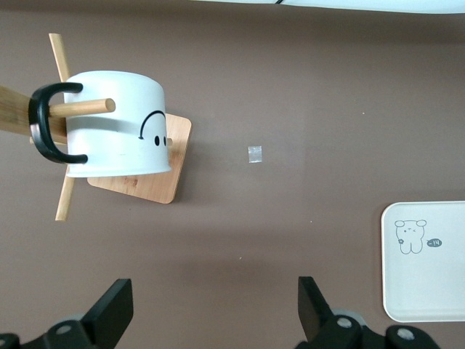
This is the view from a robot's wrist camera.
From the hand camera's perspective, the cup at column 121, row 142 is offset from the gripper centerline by 9 cm up.
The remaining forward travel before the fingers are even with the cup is 8 cm.
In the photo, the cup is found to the left of the gripper.
